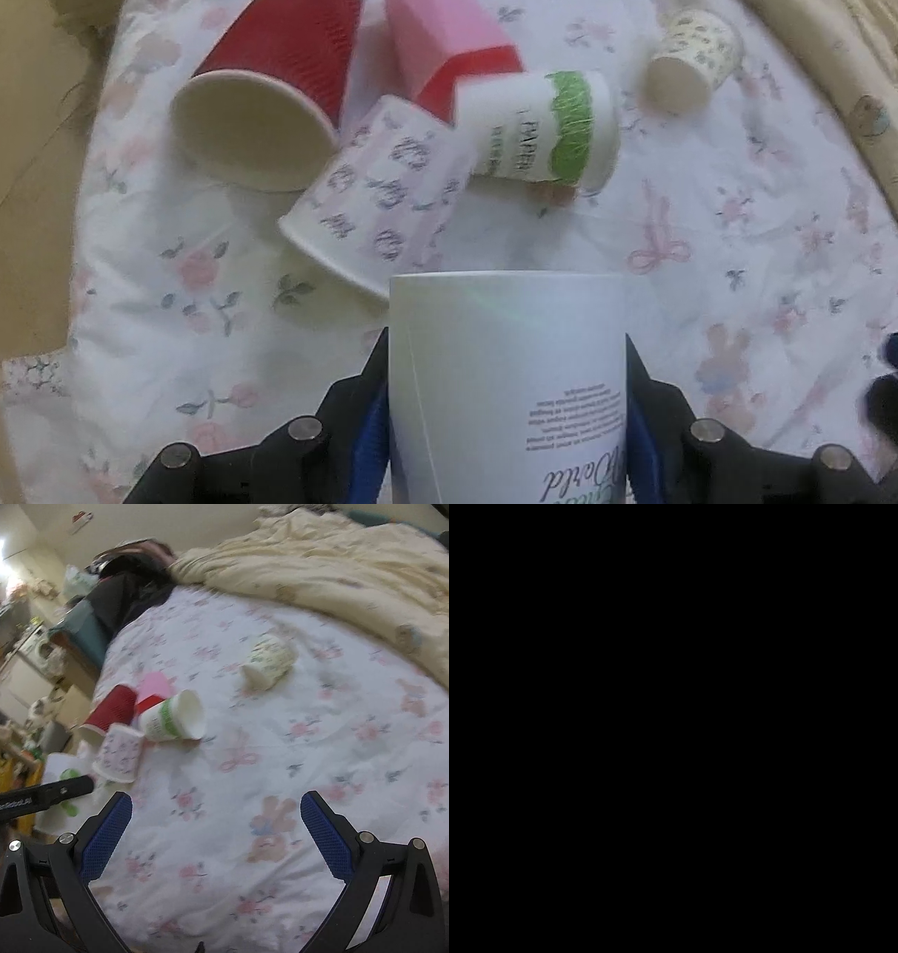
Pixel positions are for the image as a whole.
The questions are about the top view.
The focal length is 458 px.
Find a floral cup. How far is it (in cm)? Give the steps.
Pixel: (376, 204)
Endpoints: (331, 273), (449, 127)
Span in pixels = √((449 - 331)² + (273 - 127)²) = 188 px
Actual span ≈ 7.4 cm
Distance = focal length × actual span / span in pixels = 458 × 7.4 / 188 = 18.0 cm
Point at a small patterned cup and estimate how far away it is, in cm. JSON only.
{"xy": [694, 57], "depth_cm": 29.5}
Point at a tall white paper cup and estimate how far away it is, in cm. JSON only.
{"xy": [502, 456], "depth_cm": 7.2}
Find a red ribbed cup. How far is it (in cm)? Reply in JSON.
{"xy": [273, 64], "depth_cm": 16.4}
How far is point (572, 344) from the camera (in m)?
0.079
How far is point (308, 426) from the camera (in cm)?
7.5
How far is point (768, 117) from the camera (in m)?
0.369
